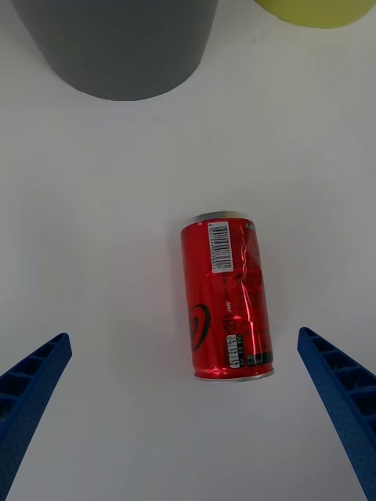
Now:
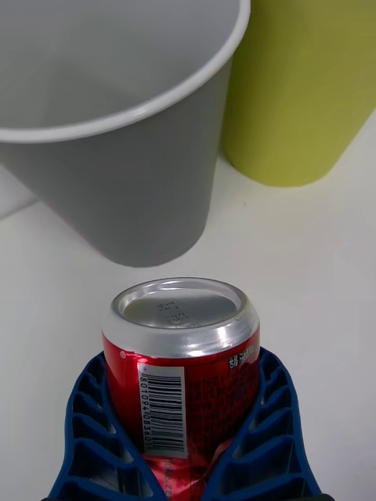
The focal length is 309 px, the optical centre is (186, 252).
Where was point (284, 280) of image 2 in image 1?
[292, 134]
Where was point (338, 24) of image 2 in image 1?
out of view
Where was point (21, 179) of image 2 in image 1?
out of view
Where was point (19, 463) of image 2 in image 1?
out of view
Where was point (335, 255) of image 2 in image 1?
[356, 113]
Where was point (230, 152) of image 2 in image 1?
out of view
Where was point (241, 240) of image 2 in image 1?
[244, 81]
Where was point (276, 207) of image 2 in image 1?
[292, 46]
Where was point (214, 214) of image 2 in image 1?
[213, 43]
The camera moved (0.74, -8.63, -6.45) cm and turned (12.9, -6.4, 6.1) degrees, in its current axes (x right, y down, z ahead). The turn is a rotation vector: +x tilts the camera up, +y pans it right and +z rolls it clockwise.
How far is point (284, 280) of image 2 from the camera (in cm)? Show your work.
Same point in image 1: (292, 134)
Lens distortion: small
Without the rotation = (292, 134) rotated by (-12.9, 6.4, -6.1) degrees = (315, 193)
Shift in y = 193 − 280 = -87 px
Pixels from centre = 193 − 252 = -59 px
Depth = (focal length × move down − pixels from centre × move ahead) / shift = (309 × (-8.63) − (-59) × (-6.45)) / (-87) = (-2666.67 − 380.55) / (-87) = -3047.22 / (-87) = 35.0 cm
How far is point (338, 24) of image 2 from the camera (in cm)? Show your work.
Same point in image 1: out of view, so can't triangulate
Estimated depth ≈ 20.8 cm
